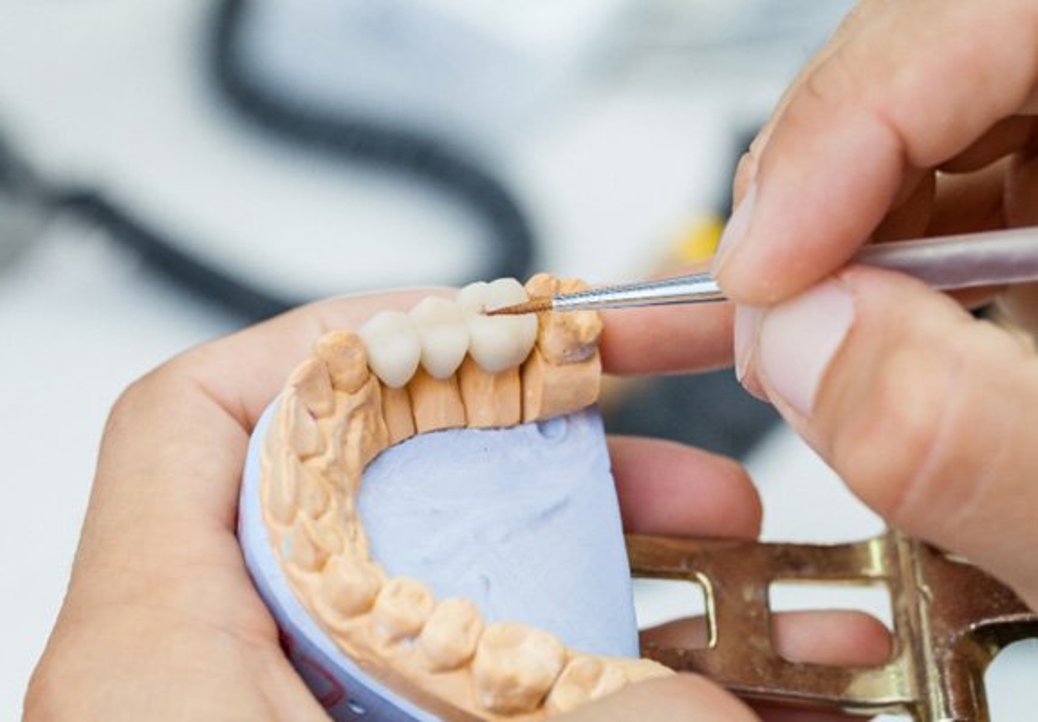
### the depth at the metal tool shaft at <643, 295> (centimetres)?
28 cm

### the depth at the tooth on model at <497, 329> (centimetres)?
30 cm

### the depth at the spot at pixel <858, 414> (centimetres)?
25 cm

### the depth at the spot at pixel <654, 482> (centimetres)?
35 cm

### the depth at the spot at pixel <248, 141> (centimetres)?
42 cm

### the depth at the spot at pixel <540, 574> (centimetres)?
30 cm

